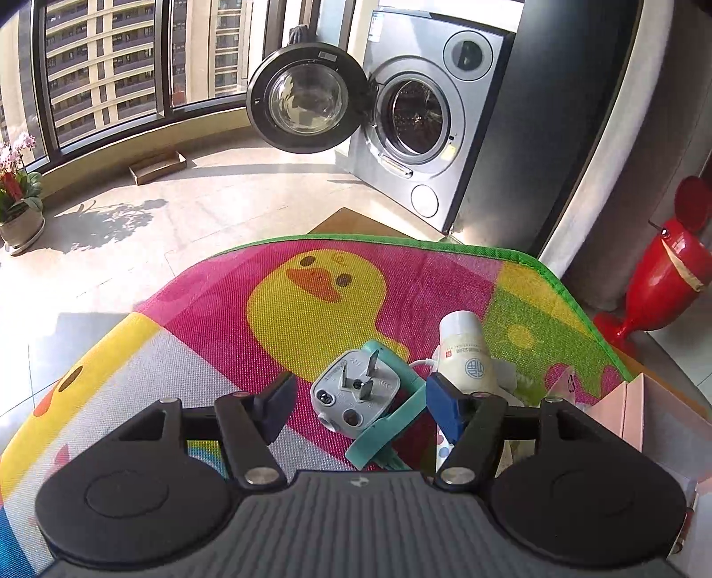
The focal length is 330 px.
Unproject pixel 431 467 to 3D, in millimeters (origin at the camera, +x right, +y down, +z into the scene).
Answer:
(41, 98, 172)

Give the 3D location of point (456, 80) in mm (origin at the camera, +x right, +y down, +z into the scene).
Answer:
(319, -733, 900)

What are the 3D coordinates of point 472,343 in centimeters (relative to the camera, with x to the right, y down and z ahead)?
(6.5, 2.5, 18.3)

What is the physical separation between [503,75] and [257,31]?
1544mm

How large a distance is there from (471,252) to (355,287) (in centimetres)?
12.3

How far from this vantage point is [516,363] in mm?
230

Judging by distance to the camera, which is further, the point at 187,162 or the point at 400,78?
the point at 187,162

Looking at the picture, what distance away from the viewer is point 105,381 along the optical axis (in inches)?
6.71

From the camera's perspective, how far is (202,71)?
1444mm

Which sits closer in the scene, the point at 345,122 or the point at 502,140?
the point at 502,140

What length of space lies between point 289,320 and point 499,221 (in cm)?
104.3

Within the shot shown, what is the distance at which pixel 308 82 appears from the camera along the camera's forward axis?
1150 mm

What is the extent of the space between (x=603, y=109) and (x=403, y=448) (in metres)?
1.00

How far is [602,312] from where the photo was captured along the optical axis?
1072 millimetres

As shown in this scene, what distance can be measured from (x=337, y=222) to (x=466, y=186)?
0.93m

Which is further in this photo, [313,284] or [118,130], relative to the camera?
[118,130]

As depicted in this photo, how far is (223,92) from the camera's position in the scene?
5.362 ft

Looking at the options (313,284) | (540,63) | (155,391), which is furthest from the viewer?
(540,63)

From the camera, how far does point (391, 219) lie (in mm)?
1324

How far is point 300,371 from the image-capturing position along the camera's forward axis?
0.20 m

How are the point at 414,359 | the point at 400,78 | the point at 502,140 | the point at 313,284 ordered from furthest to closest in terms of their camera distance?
the point at 400,78
the point at 502,140
the point at 313,284
the point at 414,359

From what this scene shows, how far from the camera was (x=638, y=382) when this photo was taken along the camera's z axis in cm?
15.3

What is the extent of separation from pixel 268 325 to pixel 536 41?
1053 millimetres
